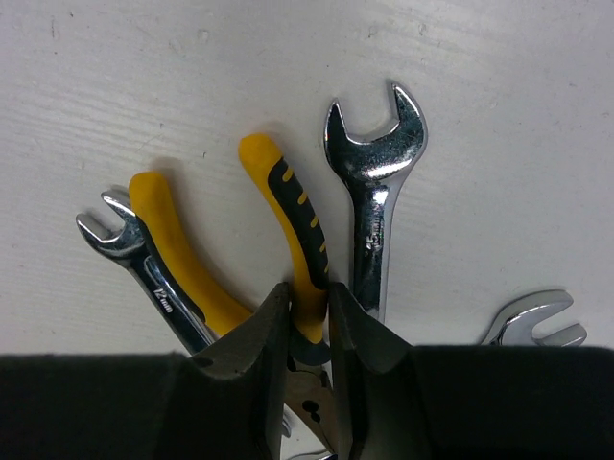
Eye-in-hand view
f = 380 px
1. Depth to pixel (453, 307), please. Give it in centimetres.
15.5 centimetres
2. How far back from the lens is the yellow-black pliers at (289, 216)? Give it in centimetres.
12.0 centimetres
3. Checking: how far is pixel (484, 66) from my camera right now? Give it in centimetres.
11.1 centimetres
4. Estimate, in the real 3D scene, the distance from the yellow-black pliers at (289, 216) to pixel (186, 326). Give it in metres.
0.067 metres
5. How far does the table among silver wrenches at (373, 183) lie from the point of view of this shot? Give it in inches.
4.9 inches
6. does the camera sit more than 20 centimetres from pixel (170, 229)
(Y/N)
N
